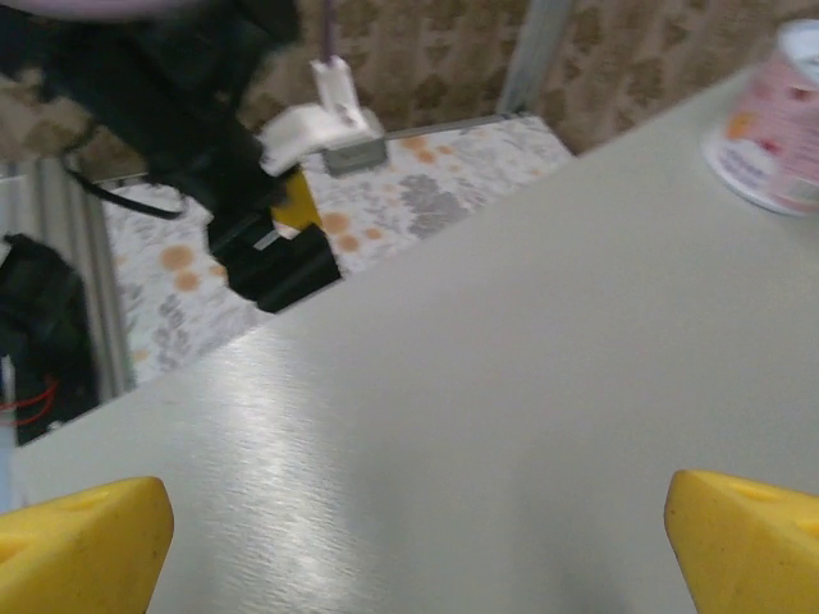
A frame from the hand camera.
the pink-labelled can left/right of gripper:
Right.
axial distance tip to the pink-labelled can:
18.1 cm.
